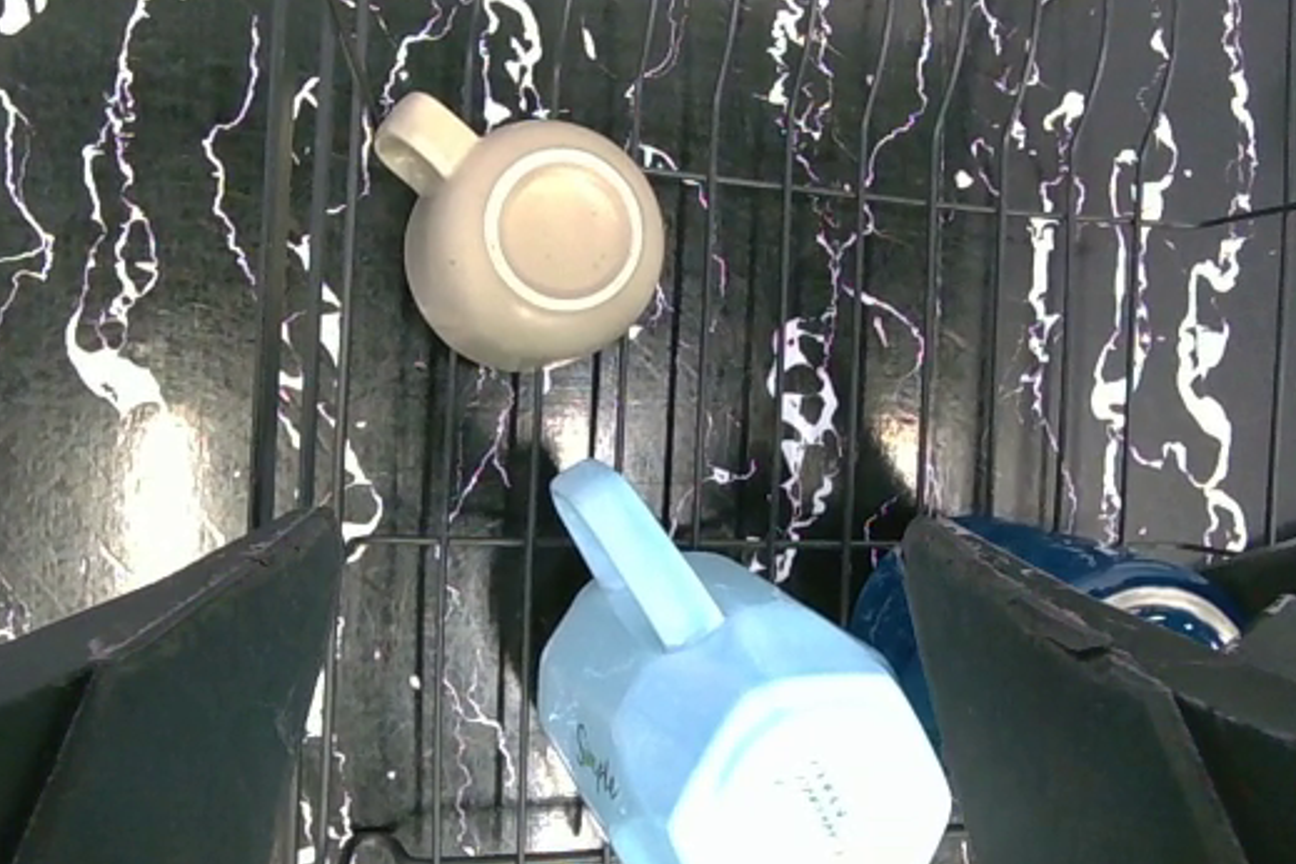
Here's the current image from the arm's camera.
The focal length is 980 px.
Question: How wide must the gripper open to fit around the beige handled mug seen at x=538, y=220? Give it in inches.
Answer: I'd say 3 inches.

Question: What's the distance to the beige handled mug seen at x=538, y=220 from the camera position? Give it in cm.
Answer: Maybe 24 centimeters.

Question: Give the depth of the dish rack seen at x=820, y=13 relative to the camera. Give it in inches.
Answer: Around 13 inches.

